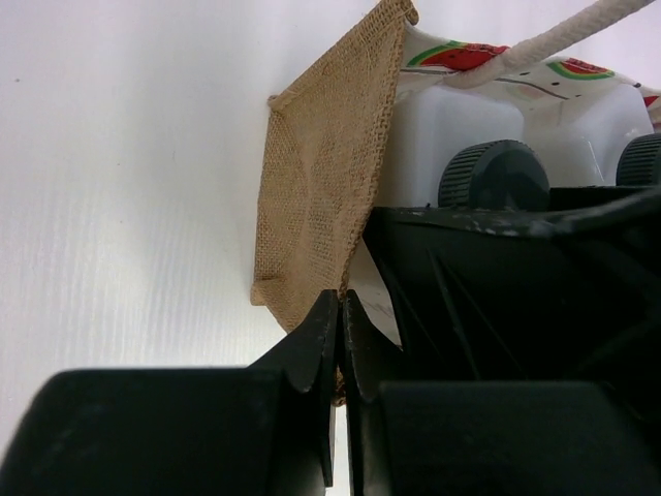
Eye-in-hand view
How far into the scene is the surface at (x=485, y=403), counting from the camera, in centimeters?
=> 3.2 cm
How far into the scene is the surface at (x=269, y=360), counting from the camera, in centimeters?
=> 8.6 cm
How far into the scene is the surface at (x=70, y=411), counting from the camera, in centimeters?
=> 3.2 cm
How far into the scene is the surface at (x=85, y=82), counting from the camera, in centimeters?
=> 22.4 cm
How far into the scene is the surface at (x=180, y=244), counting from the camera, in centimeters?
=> 24.9 cm
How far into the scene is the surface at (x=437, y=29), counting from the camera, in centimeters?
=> 31.0 cm
